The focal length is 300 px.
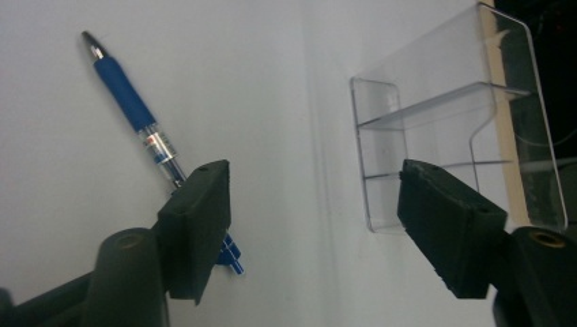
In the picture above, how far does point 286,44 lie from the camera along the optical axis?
216 mm

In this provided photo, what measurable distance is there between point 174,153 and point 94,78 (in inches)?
2.17

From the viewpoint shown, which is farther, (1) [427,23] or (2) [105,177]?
(1) [427,23]

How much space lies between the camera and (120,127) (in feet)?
0.51

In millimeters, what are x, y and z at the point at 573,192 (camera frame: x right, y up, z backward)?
(1146, -120, -1181)

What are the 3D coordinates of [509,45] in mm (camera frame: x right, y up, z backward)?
(136, 72, -180)

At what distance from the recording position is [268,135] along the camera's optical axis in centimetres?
19.8

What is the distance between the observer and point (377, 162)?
0.22 metres

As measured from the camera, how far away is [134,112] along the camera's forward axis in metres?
0.15

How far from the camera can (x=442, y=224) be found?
78mm

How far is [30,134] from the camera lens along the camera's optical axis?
13.6cm

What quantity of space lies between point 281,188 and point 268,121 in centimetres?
4.5

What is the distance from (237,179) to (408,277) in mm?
166

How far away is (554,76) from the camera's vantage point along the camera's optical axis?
4.248 ft

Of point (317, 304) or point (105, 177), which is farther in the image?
point (317, 304)

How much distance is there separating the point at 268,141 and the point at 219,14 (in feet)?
0.29

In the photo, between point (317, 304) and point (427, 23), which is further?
point (427, 23)
